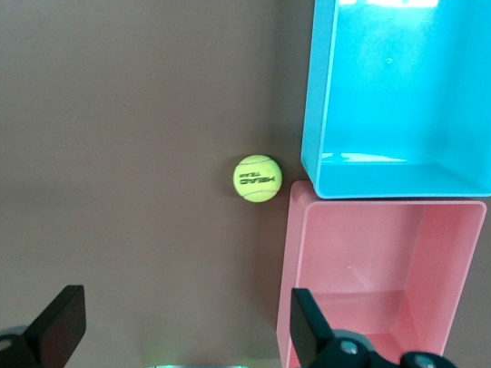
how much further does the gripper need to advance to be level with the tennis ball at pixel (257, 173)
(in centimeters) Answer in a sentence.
The approach depth from the fingertips to the tennis ball at pixel (257, 173) is about 33.5cm.
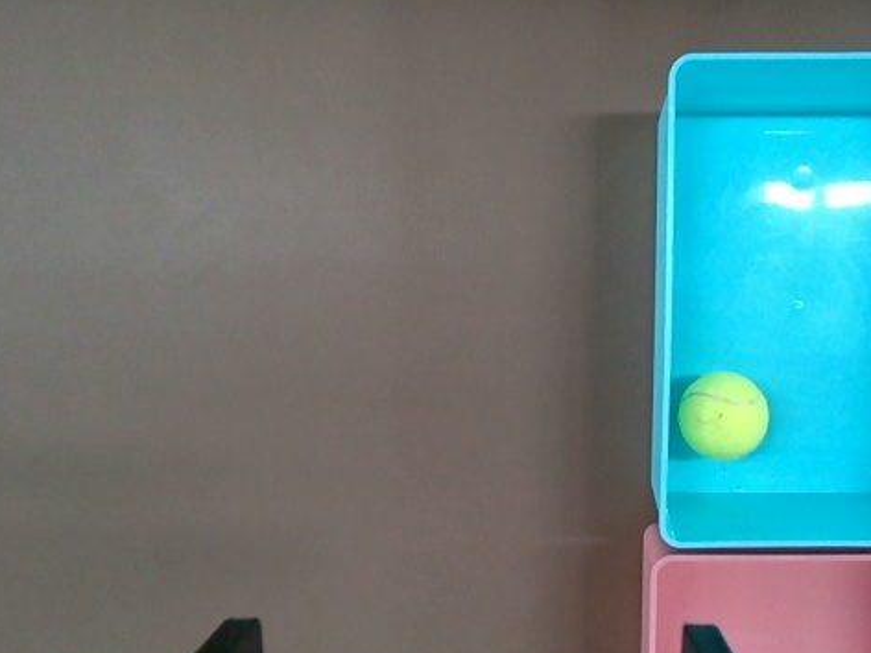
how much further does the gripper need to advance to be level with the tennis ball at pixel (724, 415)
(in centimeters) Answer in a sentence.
The approach depth from the fingertips to the tennis ball at pixel (724, 415) is about 34.9cm.
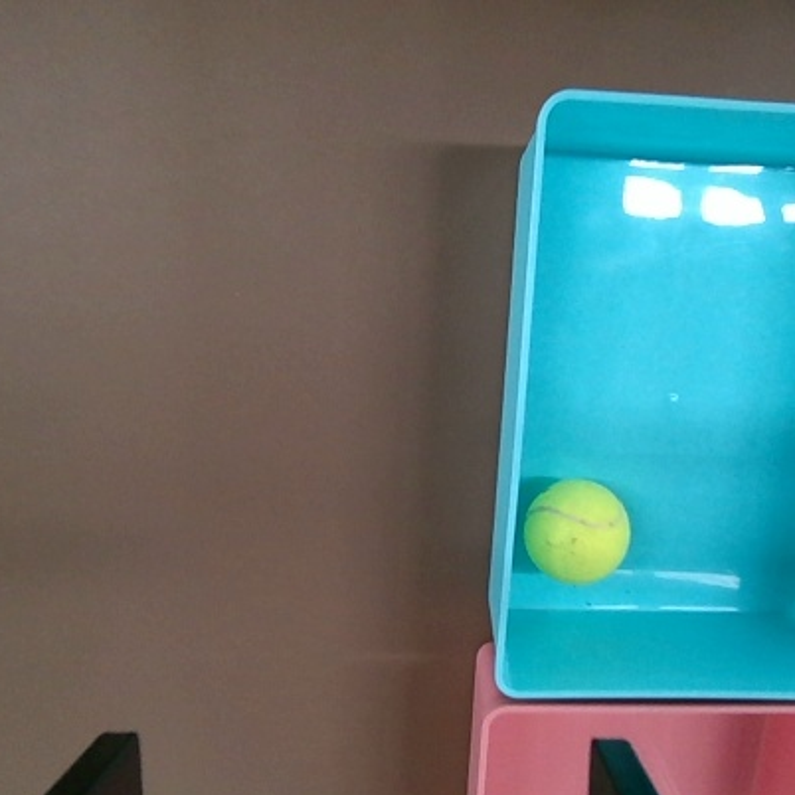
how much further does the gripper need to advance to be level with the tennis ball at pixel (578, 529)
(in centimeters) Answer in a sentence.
The approach depth from the fingertips to the tennis ball at pixel (578, 529) is about 29.3cm.
